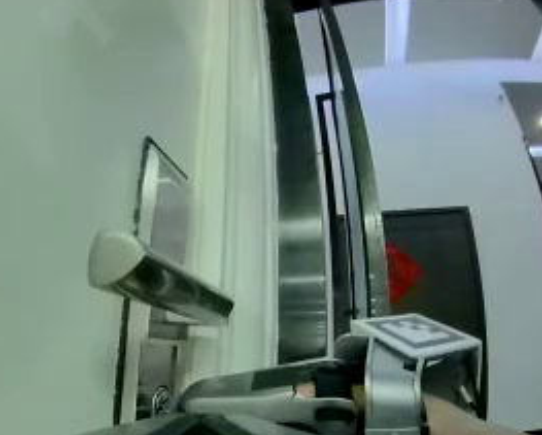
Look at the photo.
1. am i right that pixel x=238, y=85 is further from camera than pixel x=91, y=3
yes
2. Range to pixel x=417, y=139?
452.4 cm
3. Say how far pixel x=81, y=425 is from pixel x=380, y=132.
493.2 cm
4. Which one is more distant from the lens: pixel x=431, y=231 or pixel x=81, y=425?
pixel x=431, y=231
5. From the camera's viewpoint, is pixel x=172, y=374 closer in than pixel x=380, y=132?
yes
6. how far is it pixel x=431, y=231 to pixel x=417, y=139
131.2 cm
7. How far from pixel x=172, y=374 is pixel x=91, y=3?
28.9 cm
